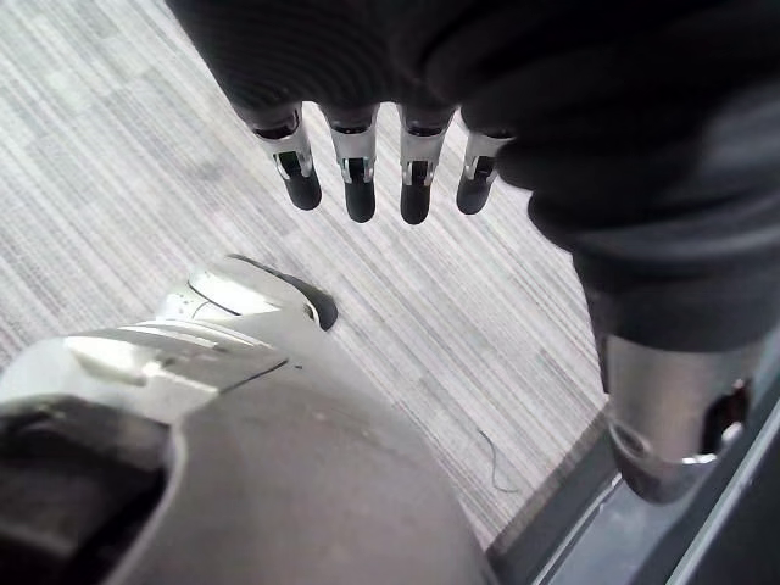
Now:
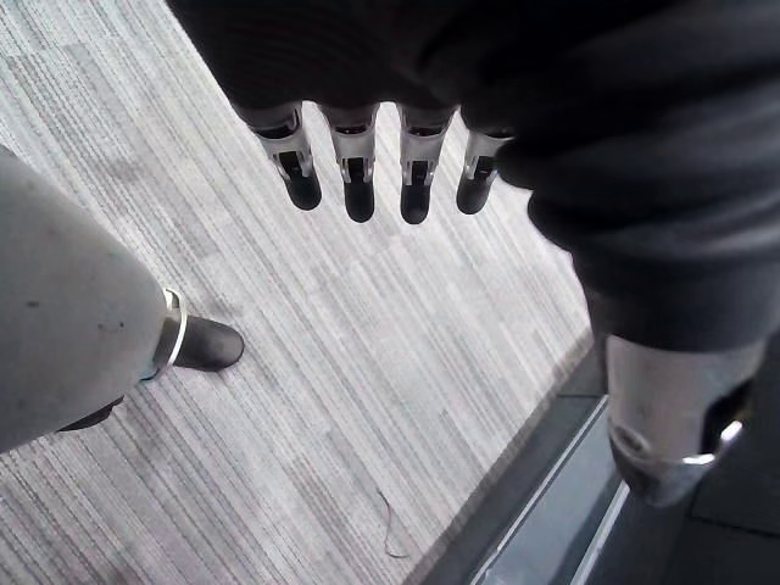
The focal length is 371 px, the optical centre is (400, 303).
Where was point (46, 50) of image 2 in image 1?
[129, 82]
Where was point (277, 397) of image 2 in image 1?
[369, 350]
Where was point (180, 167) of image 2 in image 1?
[252, 157]
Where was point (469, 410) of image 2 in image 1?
[571, 346]
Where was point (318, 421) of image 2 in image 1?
[410, 368]
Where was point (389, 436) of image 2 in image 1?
[483, 379]
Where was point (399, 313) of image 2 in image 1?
[477, 256]
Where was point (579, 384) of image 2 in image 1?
hidden
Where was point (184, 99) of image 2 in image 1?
hidden
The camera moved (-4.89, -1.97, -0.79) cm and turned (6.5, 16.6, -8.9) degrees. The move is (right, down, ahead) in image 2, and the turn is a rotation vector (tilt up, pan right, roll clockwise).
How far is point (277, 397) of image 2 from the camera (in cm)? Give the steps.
Match in image 1: (369, 350)
Lens distortion: small
With the camera's turn undone = (369, 350) rotated by (-6.5, -16.6, 8.9) degrees = (242, 384)
Parallax in x = 242 − 277 = -35 px
Pixels from centre = 242 − 400 = -158 px
Depth = (focal length × move right − pixels from centre × move ahead) ÷ parallax = (371 × (-4.89) − (-158) × (-0.79)) ÷ (-35) = (-1814.19 − 124.82) ÷ (-35) = -1939.01 ÷ (-35) = 55.4 cm
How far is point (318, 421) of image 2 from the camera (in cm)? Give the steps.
Match in image 1: (410, 368)
Lens distortion: small
With the camera's turn undone = (410, 368) rotated by (-6.5, -16.6, 8.9) degrees = (285, 408)
Parallax in x = 285 − 318 = -33 px
Pixels from centre = 285 − 400 = -115 px
Depth = (focal length × move right − pixels from centre × move ahead) ÷ parallax = (371 × (-4.89) − (-115) × (-0.79)) ÷ (-33) = (-1814.19 − 90.85) ÷ (-33) = -1905.04 ÷ (-33) = 57.7 cm
